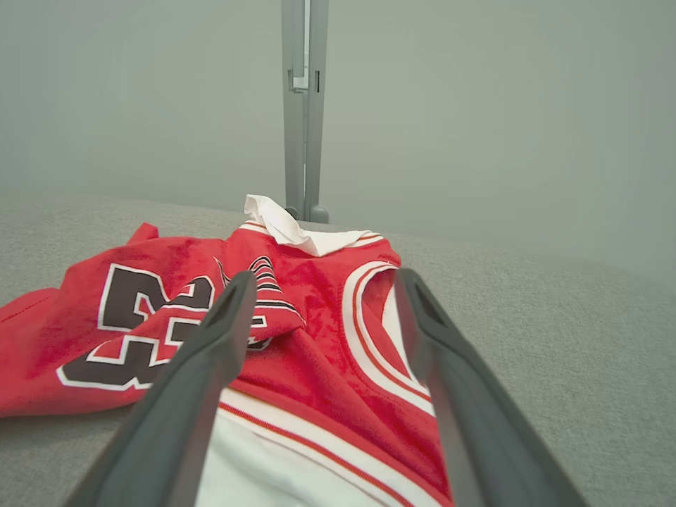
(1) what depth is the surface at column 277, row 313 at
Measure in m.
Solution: The camera is 0.227 m from the surface at column 277, row 313.
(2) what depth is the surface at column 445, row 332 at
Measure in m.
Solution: The camera is 0.084 m from the surface at column 445, row 332.
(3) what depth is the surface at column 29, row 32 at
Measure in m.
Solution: The camera is 0.573 m from the surface at column 29, row 32.
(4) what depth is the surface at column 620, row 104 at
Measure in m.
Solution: The camera is 0.518 m from the surface at column 620, row 104.
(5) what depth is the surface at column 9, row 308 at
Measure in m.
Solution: The camera is 0.236 m from the surface at column 9, row 308.
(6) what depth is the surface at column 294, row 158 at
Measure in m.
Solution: The camera is 0.648 m from the surface at column 294, row 158.
